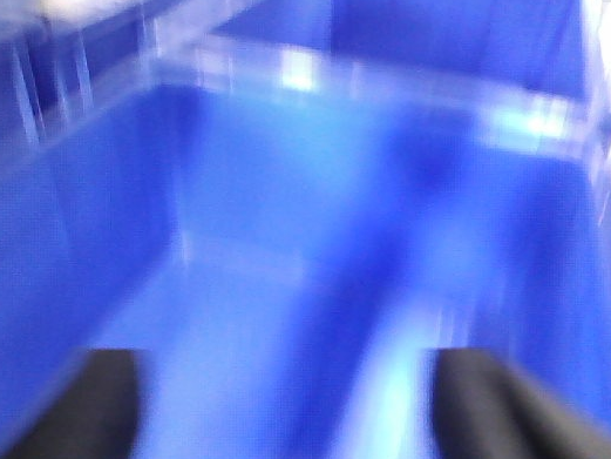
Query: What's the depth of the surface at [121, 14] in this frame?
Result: about 52.7 cm
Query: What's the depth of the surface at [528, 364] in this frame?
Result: about 42.5 cm
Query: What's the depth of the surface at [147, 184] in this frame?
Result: about 44.1 cm
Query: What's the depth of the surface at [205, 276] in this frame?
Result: about 49.9 cm
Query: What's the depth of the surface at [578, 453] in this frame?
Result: about 8.0 cm
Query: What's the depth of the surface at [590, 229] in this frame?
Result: about 34.9 cm
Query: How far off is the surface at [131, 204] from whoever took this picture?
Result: about 42.4 cm
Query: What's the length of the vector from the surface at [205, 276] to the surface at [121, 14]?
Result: about 25.1 cm
